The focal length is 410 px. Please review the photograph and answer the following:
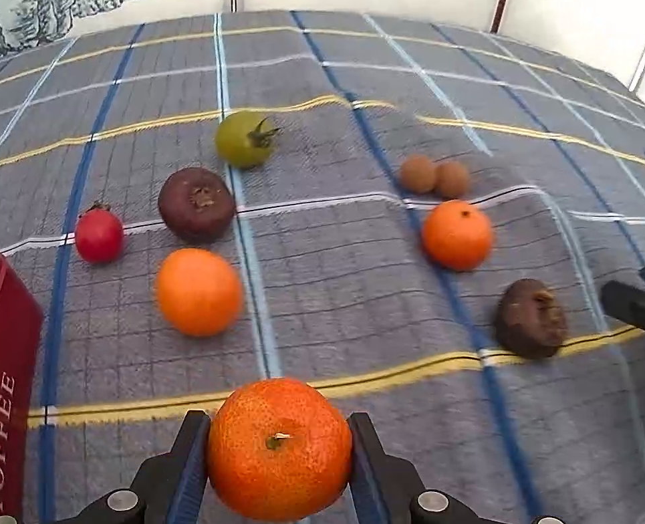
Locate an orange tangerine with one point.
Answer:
(279, 448)

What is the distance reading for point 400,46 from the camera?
0.451 m

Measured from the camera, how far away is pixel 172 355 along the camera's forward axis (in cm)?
17.1

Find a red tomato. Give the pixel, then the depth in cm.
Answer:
(99, 236), 18.6 cm

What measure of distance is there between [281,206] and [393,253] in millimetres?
70

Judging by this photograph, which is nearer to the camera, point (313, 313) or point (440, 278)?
point (313, 313)

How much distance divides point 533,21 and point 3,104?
0.906 meters

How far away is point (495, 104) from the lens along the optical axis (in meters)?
0.378

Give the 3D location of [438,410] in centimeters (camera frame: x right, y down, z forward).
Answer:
(5.1, 6.2, 16.5)

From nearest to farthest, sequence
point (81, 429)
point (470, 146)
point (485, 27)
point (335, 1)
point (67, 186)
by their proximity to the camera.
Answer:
point (81, 429) < point (67, 186) < point (470, 146) < point (335, 1) < point (485, 27)

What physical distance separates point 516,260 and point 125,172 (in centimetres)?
25.7

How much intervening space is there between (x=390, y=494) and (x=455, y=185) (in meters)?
0.214

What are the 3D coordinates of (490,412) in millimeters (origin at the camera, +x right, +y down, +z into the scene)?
(78, 65, 166)

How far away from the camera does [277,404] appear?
96mm

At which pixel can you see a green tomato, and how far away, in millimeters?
(246,139), 237 millimeters

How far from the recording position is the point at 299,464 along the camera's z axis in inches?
3.42

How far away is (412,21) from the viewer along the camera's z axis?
54.4 cm

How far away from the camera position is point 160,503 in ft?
0.212

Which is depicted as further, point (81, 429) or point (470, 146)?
point (470, 146)

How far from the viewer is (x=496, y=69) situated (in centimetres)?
45.7
